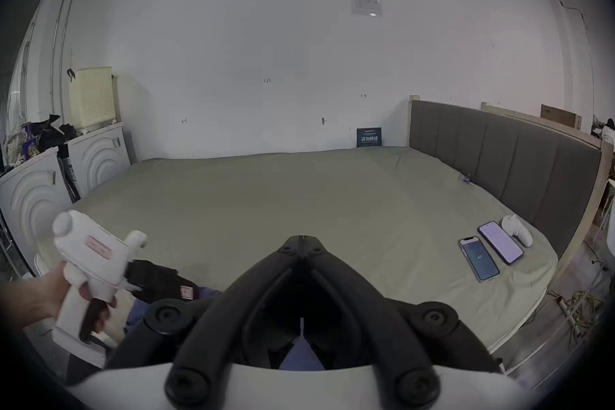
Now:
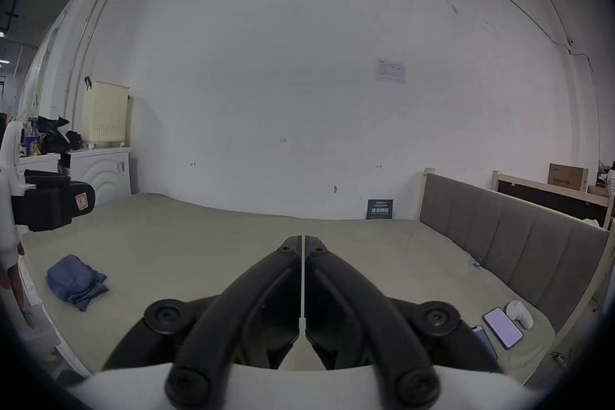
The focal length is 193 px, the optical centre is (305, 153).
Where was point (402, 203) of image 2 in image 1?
[390, 130]
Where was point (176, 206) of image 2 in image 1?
[174, 164]
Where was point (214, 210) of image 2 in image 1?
[210, 160]
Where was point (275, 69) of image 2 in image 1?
[250, 15]
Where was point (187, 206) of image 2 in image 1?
[184, 161]
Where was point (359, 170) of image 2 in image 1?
[344, 101]
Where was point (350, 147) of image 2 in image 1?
[332, 79]
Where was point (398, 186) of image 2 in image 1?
[385, 114]
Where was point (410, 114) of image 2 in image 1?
[390, 45]
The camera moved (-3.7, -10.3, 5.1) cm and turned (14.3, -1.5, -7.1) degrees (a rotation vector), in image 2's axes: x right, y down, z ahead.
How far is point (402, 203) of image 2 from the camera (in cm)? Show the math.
In image 1: (390, 130)
Lens distortion: too large to triangulate
Depth by eye ≈ 115.9 cm
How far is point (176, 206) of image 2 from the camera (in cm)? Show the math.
In image 1: (174, 164)
Lens distortion: too large to triangulate
Depth by eye ≈ 106.7 cm
